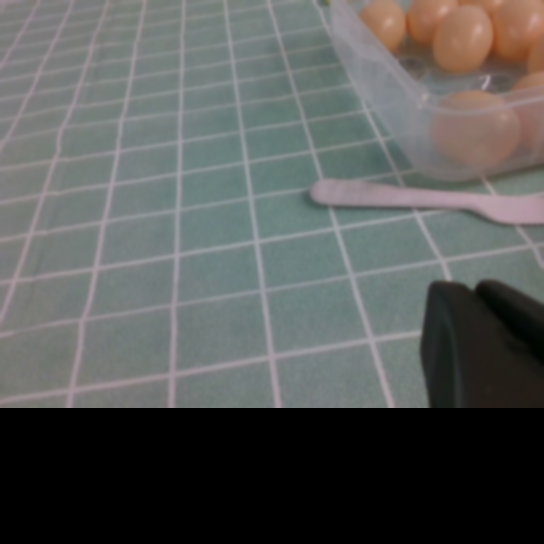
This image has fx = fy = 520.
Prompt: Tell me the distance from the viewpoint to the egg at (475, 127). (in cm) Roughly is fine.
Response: 28

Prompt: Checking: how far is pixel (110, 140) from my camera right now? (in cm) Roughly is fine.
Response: 40

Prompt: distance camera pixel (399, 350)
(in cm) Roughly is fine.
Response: 24

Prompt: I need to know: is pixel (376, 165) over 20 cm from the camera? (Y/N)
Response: Y

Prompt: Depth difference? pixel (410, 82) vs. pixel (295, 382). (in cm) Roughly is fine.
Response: 6

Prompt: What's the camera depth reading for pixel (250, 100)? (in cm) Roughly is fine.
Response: 41

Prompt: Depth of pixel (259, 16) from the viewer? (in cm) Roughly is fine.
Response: 52

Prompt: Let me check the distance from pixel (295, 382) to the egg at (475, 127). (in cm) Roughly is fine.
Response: 16

